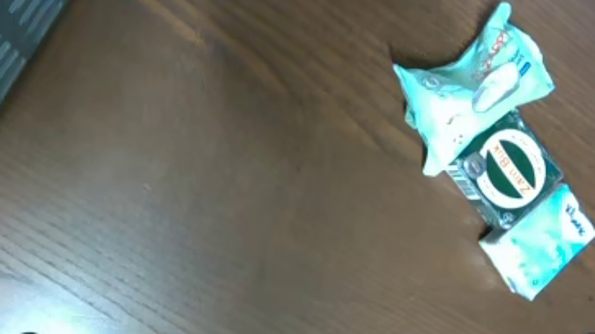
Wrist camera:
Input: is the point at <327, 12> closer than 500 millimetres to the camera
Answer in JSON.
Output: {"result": true}
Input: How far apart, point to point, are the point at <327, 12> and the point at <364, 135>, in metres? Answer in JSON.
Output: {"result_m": 0.089}
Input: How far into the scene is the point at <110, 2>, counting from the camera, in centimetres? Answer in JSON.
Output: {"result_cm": 33.9}
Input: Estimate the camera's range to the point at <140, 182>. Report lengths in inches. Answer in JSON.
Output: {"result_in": 13.4}
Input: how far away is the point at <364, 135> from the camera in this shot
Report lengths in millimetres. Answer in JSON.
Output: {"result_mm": 375}
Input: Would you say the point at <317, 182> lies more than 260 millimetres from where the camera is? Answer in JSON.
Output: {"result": true}
